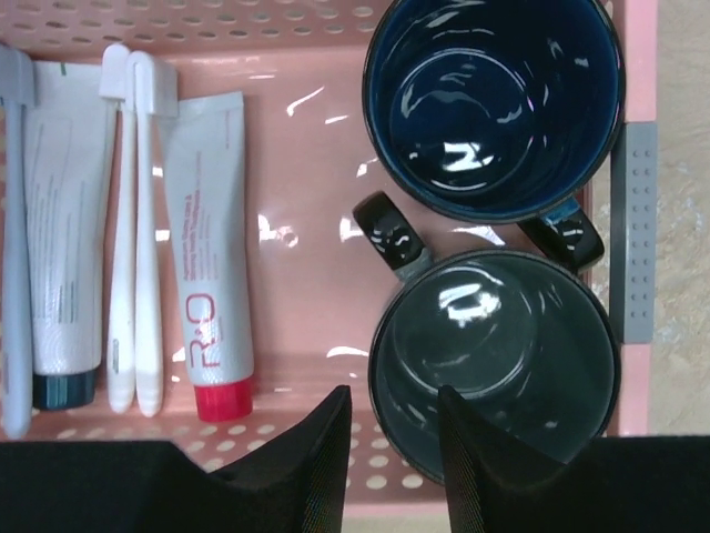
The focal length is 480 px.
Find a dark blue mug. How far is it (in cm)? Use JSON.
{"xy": [493, 89], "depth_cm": 23.5}
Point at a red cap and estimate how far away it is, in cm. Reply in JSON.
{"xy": [225, 400], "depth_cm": 23.5}
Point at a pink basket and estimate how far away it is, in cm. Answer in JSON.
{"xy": [277, 49], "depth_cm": 24.0}
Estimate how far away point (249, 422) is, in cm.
25.0
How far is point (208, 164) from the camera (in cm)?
23.6
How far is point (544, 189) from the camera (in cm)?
18.3
